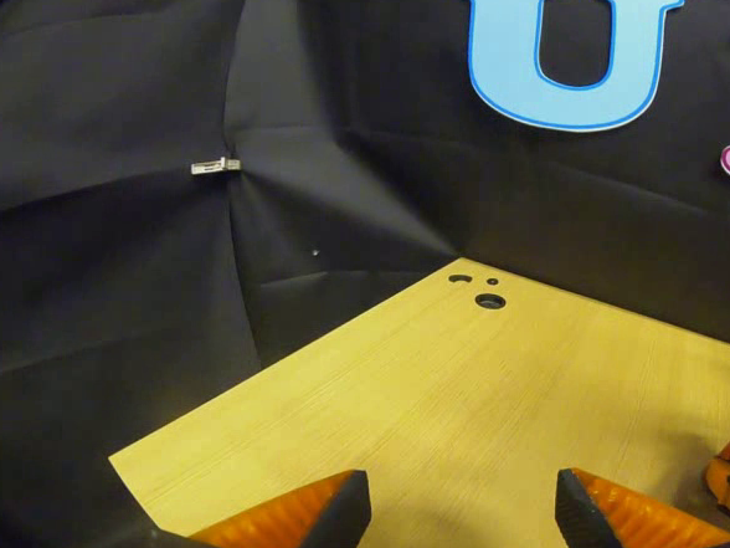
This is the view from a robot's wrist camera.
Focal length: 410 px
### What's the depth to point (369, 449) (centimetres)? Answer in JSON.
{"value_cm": 36.8}

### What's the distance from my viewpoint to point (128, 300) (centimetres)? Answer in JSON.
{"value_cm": 63.8}

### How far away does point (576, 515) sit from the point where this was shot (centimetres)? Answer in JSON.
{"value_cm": 10.2}

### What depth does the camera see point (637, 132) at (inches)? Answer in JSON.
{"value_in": 16.8}

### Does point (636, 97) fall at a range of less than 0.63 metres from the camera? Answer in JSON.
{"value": true}

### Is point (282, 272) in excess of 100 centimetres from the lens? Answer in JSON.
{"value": false}

